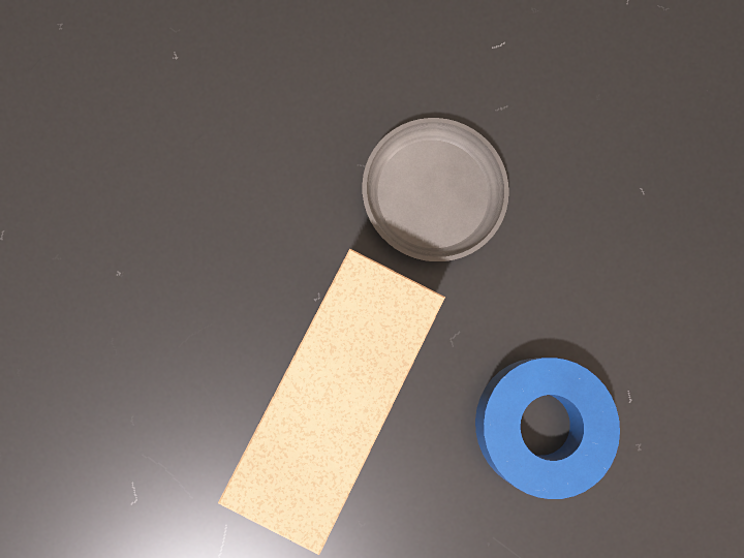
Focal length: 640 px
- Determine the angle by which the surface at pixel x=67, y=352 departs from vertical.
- roughly 90°
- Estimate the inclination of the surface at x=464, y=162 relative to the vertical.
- roughly 90°
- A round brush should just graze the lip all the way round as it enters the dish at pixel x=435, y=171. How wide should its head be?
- roughly 7.2 cm
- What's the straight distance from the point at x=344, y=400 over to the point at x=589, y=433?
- roughly 12.7 cm
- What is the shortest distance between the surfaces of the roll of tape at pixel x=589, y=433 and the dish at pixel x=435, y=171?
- roughly 6.1 cm
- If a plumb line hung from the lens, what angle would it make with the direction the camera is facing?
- roughly 8°
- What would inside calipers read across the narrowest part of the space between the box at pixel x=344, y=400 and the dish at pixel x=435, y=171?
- roughly 1.7 cm
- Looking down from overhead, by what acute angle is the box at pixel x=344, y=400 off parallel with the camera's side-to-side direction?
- roughly 63°
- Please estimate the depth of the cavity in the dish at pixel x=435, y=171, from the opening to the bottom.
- roughly 1.0 cm
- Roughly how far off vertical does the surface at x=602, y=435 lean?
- roughly 90°
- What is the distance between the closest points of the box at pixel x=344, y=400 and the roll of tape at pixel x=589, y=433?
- roughly 4.5 cm
